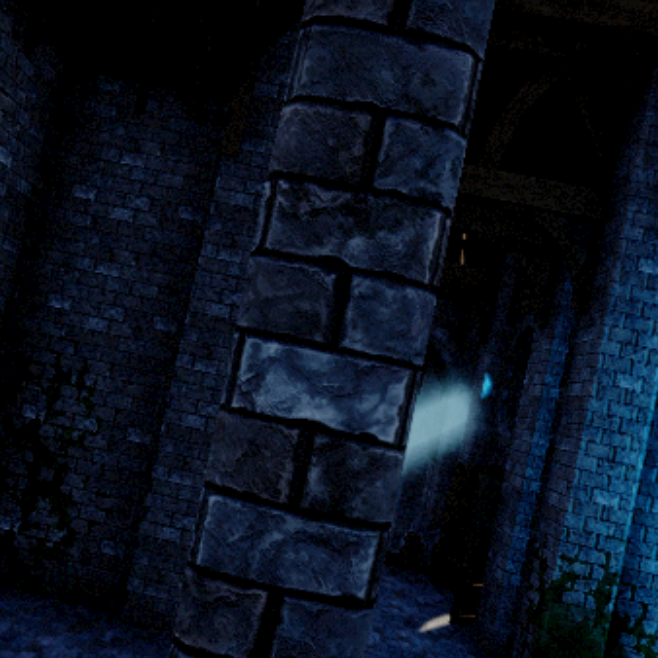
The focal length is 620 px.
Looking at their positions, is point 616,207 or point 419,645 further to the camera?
point 419,645

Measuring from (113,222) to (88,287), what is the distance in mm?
950

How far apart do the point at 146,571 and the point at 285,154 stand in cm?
747

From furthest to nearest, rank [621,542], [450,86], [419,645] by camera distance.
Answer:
[419,645] → [621,542] → [450,86]

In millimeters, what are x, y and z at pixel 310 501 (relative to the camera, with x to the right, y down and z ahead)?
(-48, 430, 1510)

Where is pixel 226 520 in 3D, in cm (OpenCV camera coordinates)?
(-26, 48, 151)

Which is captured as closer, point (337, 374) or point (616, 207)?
point (337, 374)

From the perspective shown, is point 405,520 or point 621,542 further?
point 405,520

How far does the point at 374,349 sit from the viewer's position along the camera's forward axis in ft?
5.09

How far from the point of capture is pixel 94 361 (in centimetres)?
837

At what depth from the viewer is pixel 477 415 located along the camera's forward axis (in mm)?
13663

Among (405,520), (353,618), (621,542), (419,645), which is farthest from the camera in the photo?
(405,520)

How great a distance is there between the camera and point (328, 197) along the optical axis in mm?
1595

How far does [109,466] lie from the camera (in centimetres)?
821

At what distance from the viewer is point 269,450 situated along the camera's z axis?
152cm

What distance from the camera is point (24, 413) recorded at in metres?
8.29

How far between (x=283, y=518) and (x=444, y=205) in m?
0.89

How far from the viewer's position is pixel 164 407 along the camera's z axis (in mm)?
8286

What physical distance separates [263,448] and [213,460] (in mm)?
146

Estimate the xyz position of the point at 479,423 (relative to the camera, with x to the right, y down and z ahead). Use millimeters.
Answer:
(3264, 2103, 13613)

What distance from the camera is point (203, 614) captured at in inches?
58.7

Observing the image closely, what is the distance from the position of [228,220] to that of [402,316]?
7.00 m

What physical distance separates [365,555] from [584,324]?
7975mm
